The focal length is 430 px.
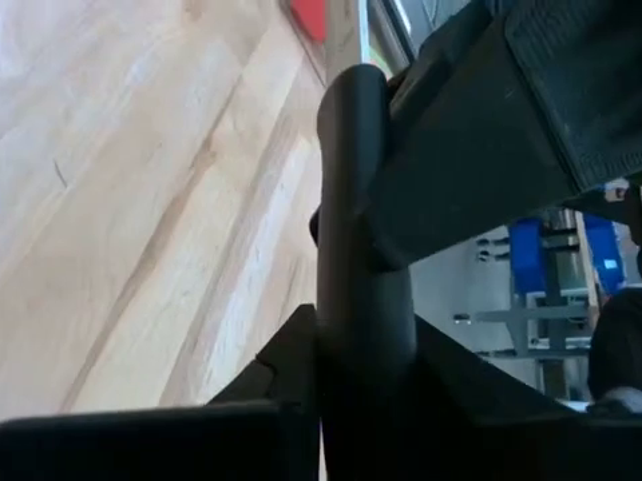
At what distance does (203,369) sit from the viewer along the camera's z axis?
25.2 centimetres

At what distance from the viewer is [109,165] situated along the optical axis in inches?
8.66

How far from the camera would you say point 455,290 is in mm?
3570

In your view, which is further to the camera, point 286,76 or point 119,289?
point 286,76

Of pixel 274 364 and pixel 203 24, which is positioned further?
pixel 203 24

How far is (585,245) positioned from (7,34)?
13.009ft

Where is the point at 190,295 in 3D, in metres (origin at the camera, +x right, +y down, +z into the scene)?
(-0.076, 0.032, 0.252)

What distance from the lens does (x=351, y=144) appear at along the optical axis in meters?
0.092

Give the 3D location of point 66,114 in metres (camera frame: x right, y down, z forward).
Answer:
(-0.122, -0.061, 0.205)

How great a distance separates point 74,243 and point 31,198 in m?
0.026

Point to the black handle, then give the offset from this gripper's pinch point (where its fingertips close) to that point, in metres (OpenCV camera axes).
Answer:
[356,334], offset (-0.002, -0.004, -0.034)

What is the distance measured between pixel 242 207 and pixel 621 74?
254mm

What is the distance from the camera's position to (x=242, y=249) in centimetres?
29.7

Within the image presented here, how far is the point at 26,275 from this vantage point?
0.179 m

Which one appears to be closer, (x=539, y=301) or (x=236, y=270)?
(x=236, y=270)

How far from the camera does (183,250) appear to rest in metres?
0.253

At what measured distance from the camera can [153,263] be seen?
0.233 metres

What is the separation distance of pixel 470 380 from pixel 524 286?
397.3 centimetres
